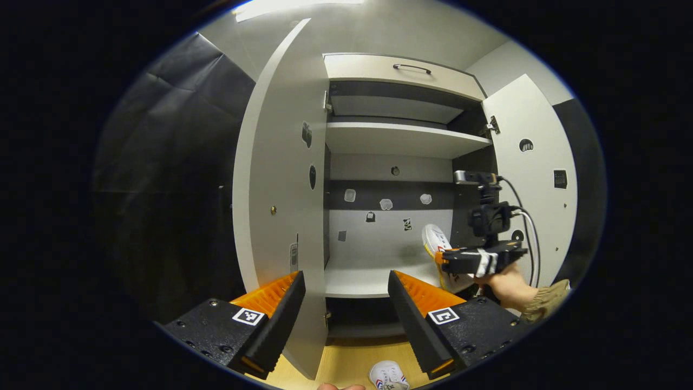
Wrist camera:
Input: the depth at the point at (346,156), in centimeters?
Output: The point at (346,156) sits about 55.9 centimeters away.
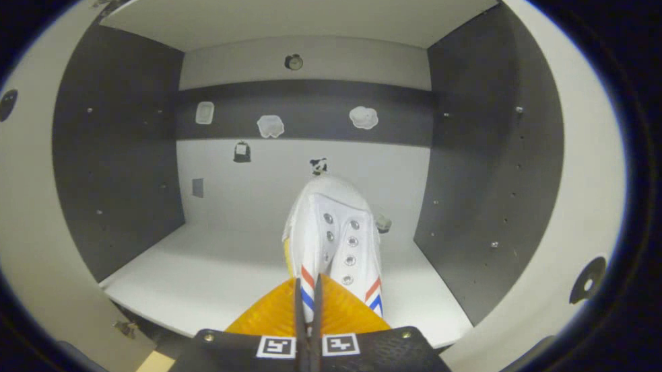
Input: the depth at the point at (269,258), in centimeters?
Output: The point at (269,258) sits about 31.8 centimeters away.
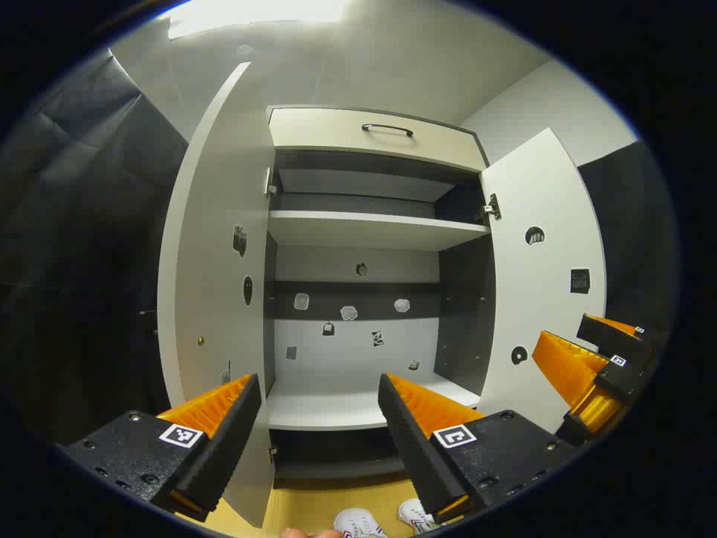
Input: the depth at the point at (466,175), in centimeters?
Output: The point at (466,175) sits about 50.5 centimeters away.
